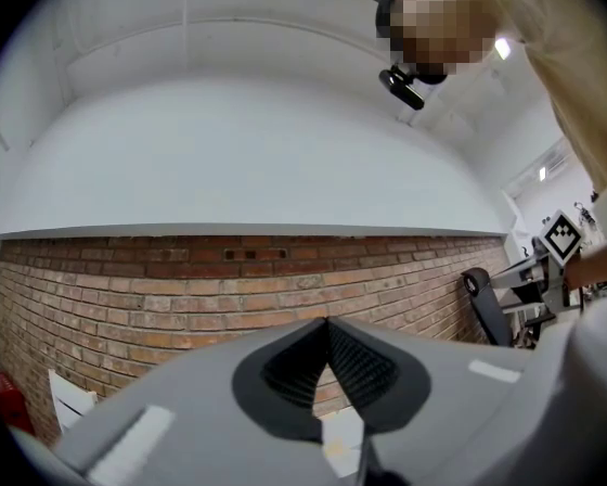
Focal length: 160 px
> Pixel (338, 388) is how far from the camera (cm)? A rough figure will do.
46 cm
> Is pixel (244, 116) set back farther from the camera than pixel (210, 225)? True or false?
true
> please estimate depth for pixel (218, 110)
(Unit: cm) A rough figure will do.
68 cm
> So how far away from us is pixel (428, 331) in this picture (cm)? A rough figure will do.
61 cm
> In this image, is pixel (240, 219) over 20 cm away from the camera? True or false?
true
